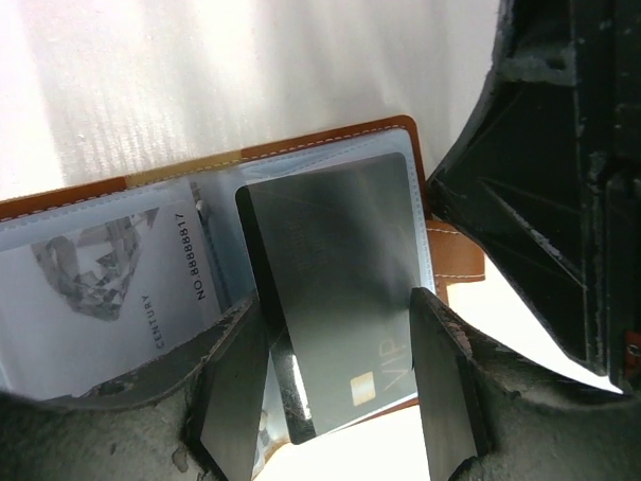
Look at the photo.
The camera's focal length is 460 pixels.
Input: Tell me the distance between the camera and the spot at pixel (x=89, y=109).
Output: ~5.4 inches.
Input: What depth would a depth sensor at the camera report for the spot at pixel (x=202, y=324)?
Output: ~5.3 inches.
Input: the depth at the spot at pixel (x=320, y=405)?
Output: ~5.5 inches.
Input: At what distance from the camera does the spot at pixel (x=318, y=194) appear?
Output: ~5.2 inches.
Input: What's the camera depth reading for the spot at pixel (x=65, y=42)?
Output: ~5.2 inches.
